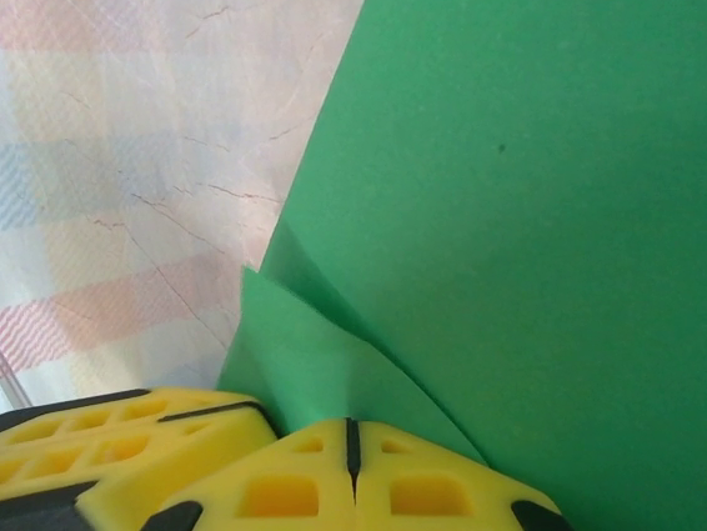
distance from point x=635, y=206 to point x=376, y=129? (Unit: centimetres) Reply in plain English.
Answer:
As the crow flies, point x=635, y=206 to point x=376, y=129 is 3.6 centimetres.
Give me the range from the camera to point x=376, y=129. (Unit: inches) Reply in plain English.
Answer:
Along the camera's viewing axis, point x=376, y=129 is 2.8 inches out.
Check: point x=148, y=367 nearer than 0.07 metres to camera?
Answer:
Nope
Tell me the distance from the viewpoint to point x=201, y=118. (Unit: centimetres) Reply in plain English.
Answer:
Point x=201, y=118 appears at a camera distance of 10.5 centimetres.
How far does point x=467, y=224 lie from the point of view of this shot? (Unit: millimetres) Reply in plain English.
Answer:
Point x=467, y=224 appears at a camera distance of 66 millimetres.
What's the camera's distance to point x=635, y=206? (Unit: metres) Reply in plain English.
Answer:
The distance from the camera to point x=635, y=206 is 0.051 metres.
